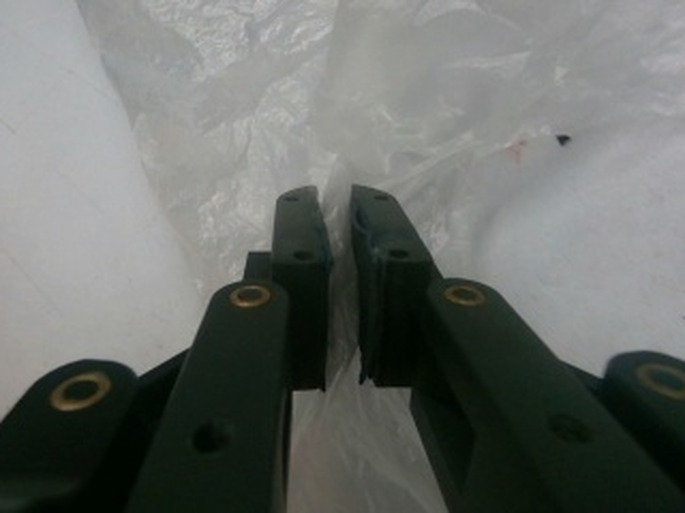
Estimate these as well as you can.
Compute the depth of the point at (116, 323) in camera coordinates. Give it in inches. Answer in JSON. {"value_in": 4.7}
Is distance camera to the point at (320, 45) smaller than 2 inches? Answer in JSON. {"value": false}
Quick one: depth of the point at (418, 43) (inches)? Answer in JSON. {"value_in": 5.1}
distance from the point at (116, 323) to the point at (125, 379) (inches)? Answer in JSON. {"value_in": 2.6}
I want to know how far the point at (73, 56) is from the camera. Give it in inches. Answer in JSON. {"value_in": 6.5}
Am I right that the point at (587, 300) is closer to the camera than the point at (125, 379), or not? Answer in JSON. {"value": false}
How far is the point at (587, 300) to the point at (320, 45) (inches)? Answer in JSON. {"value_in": 3.7}
